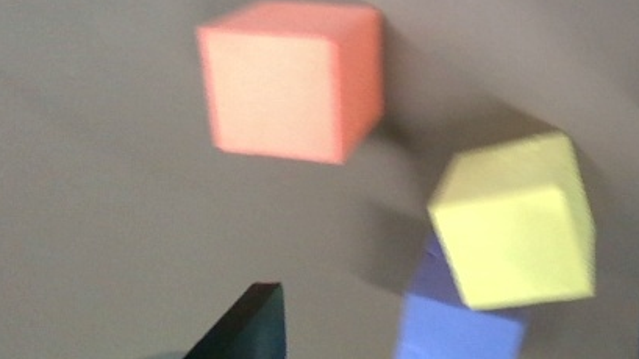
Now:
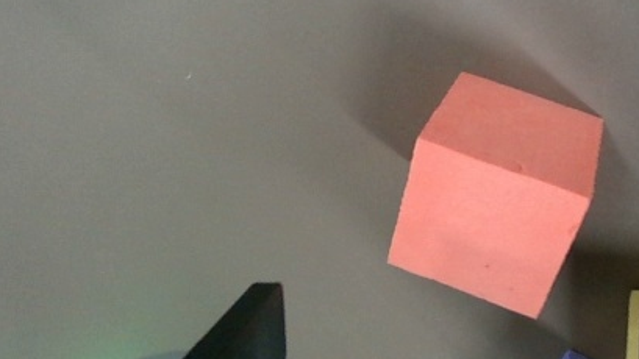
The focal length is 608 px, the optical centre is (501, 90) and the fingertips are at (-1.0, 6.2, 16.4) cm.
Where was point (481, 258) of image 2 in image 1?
[278, 119]
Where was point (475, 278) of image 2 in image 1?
[283, 139]
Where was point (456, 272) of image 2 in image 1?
[266, 139]
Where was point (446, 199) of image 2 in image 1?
[237, 77]
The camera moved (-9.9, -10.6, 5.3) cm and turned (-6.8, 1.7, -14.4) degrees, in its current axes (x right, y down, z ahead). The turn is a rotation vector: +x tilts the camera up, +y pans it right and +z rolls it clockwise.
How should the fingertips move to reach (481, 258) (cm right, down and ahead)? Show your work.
In image 1: (278, 119)
Lens distortion: small
Corrected for the turn = (278, 119) rotated by (6.8, -1.7, 14.4) degrees = (265, -12)
Parallax in y = -12 - 258 = -270 px
Pixels from centre = -12 - 90 = -102 px
Depth = (focal length * move down - pixels from centre * move ahead) / parallax = (608 * (-10.6) - (-102) * 5.3) / (-270) = (-6444.8 - (-540.6)) / (-270) = -5904.2 / (-270) = 21.9 cm
Right of the camera = (x - centre x) * depth / focal length = (481 - 501) * 21.9 / 608 = -0.7 cm
Down from the camera = (y - centre y) * depth / focal length = (258 - 90) * 21.9 / 608 = 6.1 cm
Offset = (right, down, depth) - fingertips = (-0.7, 6.1, 21.9) - (-1.0, 6.2, 16.4) = (0.3, -0.1, 5.5) cm
Would closing now pinch that exact spot? no
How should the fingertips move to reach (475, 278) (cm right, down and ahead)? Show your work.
In image 1: (283, 139)
Lens distortion: small
Corrected for the turn = (283, 139) rotated by (6.8, -1.7, 14.4) degrees = (266, 9)
Parallax in y = 9 - 278 = -269 px
Pixels from centre = 9 - 90 = -81 px
Depth = (focal length * move down - pixels from centre * move ahead) / parallax = (608 * (-10.6) - (-81) * 5.3) / (-269) = (-6444.8 - (-429.3)) / (-269) = -6015.5 / (-269) = 22.4 cm
Right of the camera = (x - centre x) * depth / focal length = (475 - 501) * 22.4 / 608 = -1.0 cm
Down from the camera = (y - centre y) * depth / focal length = (278 - 90) * 22.4 / 608 = 6.9 cm
Offset = (right, down, depth) - fingertips = (-1.0, 6.9, 22.4) - (-1.0, 6.2, 16.4) = (0.0, 0.7, 6.0) cm
Would closing now pinch that exact spot? no
